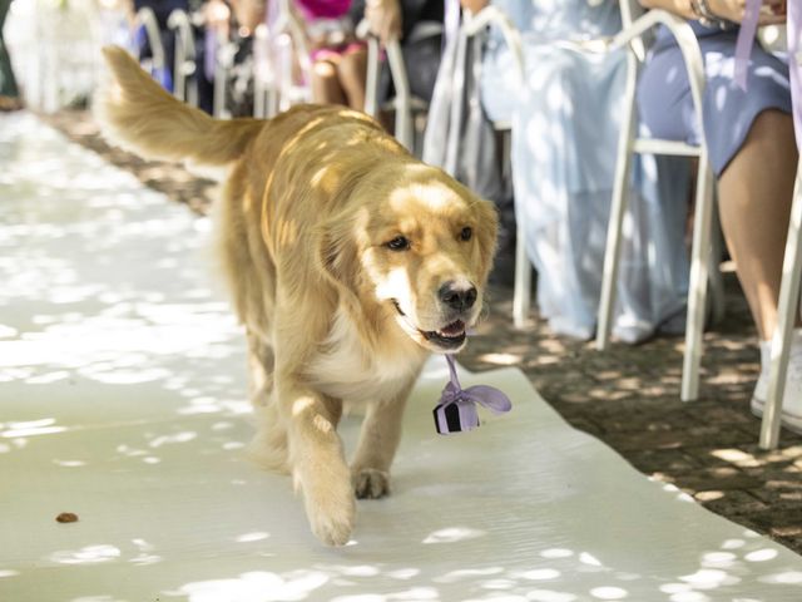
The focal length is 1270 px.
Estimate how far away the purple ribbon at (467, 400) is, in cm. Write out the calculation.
Edge pixels: (450, 354), (450, 434)
Real span: about 19.3 cm
Span in the image = 434 - 354 = 80 px
Distance from the camera = focal length * real span / span in the image = 1270 * 19.3 / 80 = 306.4 cm
